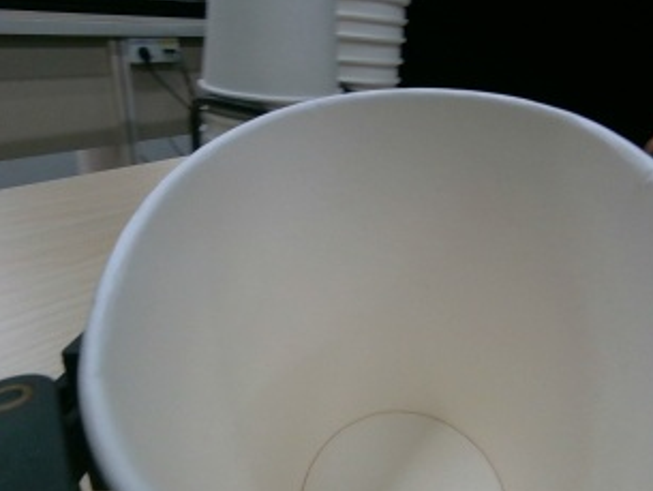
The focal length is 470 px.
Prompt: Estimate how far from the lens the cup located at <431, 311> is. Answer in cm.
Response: about 13.8 cm

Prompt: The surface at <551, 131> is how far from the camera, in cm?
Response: about 8.9 cm

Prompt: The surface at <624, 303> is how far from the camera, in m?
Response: about 0.082 m

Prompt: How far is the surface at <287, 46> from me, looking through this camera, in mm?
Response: about 254 mm

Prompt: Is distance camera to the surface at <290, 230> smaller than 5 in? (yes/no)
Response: yes

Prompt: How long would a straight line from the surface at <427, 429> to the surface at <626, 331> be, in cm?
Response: about 9.2 cm

